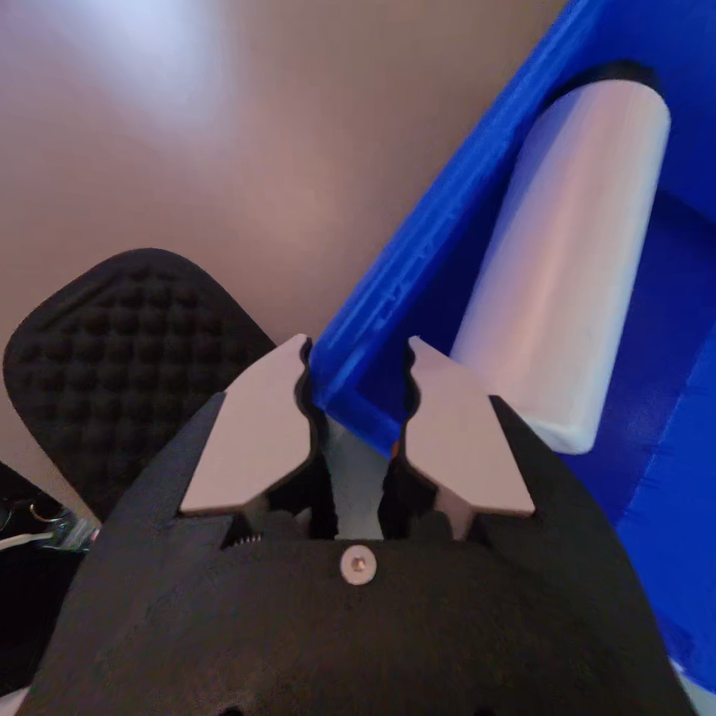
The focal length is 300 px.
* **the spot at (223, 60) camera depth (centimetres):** 22.6
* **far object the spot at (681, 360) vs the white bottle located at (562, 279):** spot at (681, 360)
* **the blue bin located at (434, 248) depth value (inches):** 5.4
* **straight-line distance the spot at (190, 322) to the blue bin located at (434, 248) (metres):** 0.140
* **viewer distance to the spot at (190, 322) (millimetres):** 173
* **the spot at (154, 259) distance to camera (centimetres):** 18.0
